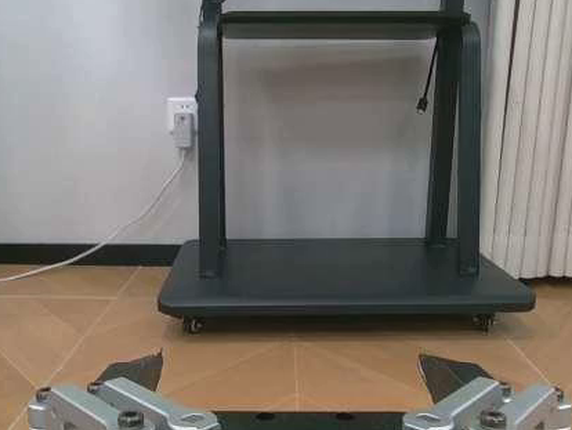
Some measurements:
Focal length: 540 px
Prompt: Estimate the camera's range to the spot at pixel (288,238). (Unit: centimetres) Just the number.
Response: 136.9

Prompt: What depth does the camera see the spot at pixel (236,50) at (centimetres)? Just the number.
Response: 132.0

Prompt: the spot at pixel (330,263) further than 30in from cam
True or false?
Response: true

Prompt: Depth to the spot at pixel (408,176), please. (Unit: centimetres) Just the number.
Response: 138.8

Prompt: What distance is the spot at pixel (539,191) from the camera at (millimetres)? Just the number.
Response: 1241

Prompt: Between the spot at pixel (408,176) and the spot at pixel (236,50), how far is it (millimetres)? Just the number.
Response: 526

